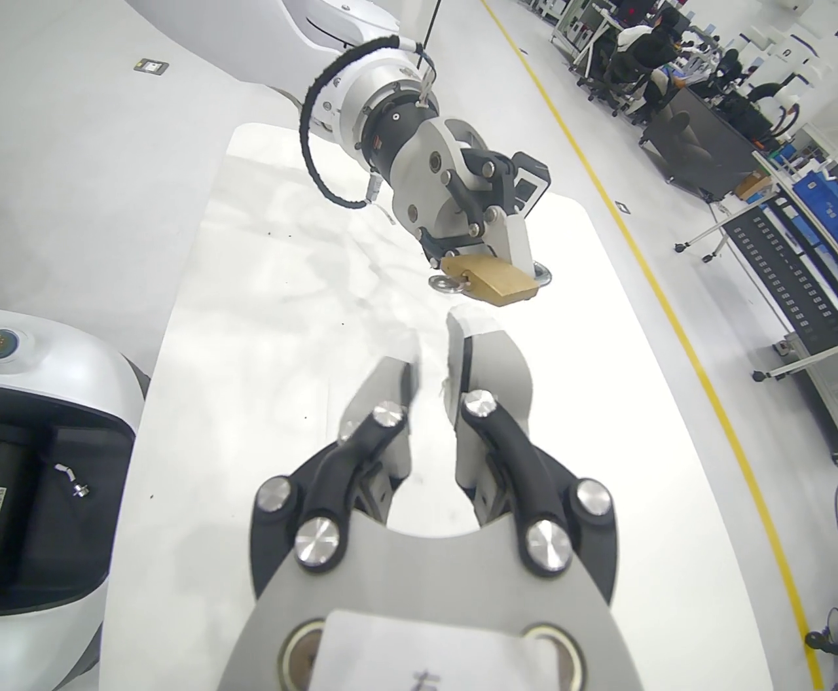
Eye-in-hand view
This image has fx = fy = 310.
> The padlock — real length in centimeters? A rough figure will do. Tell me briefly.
Along its longest axis, the padlock measures 5 cm.
